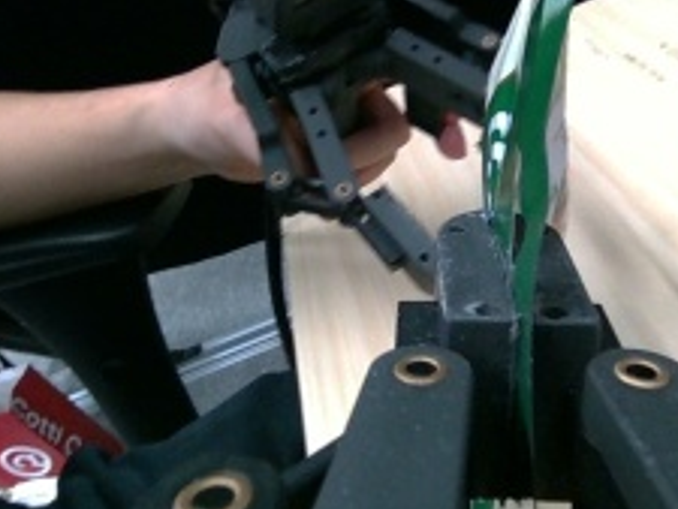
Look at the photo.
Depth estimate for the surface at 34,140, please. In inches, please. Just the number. 15.2
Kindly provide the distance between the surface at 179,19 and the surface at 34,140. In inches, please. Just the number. 27.9
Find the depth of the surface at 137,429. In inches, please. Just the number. 21.3
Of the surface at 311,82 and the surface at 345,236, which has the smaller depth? surface at 311,82
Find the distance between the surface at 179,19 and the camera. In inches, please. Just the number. 40.4
